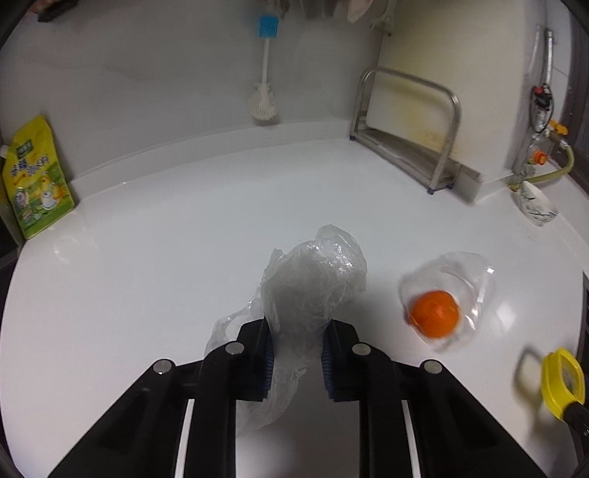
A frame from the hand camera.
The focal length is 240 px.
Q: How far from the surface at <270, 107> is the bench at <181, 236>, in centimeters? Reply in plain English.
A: The distance from the bench at <181, 236> to the surface at <270, 107> is 25 centimeters.
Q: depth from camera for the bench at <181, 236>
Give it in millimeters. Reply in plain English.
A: In camera coordinates, the bench at <181, 236> has a depth of 232 millimeters.
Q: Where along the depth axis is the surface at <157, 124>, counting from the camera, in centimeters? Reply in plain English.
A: Along the camera's viewing axis, the surface at <157, 124> is 29 centimeters out.
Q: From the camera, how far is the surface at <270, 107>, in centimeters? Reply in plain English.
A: From the viewpoint of this photo, the surface at <270, 107> is 34 centimeters away.
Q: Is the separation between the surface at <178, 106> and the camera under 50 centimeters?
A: Yes
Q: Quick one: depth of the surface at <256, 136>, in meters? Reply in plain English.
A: The z-distance from the camera to the surface at <256, 136> is 0.37 meters.
